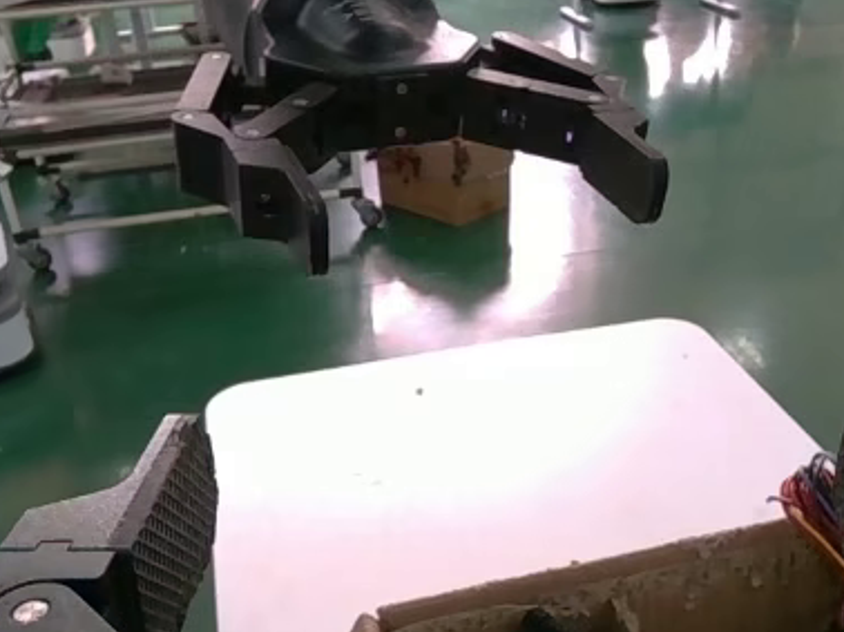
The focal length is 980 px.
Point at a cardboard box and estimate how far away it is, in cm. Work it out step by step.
Location: (445, 177)
Endpoints: (378, 182), (510, 182)
Size in the image = 510 − 378 = 132 px
Real size ≈ 45.8 cm
Depth = focal length × real size ÷ size in the image = 980 × 45.8 ÷ 132 = 340.0 cm
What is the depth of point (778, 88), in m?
4.28
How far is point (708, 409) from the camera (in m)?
1.01
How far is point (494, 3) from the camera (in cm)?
596.2
